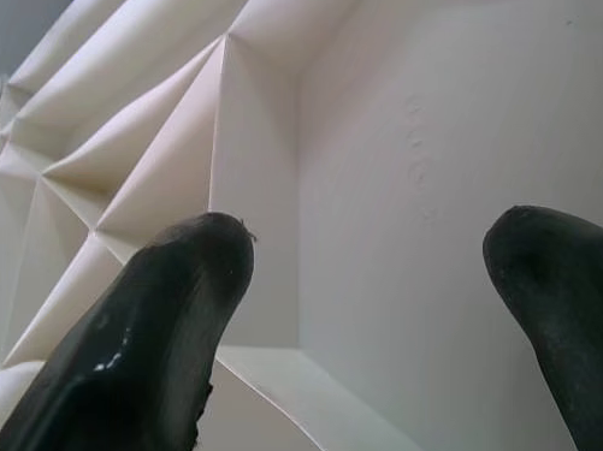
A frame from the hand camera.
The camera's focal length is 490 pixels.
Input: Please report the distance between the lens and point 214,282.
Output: 8.3cm
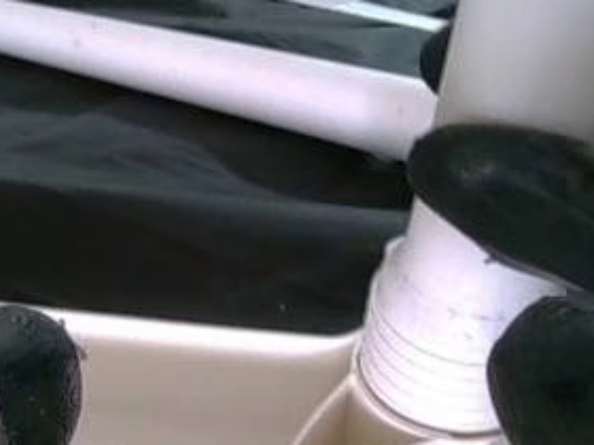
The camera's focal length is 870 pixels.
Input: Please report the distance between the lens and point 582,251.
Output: 16.7cm
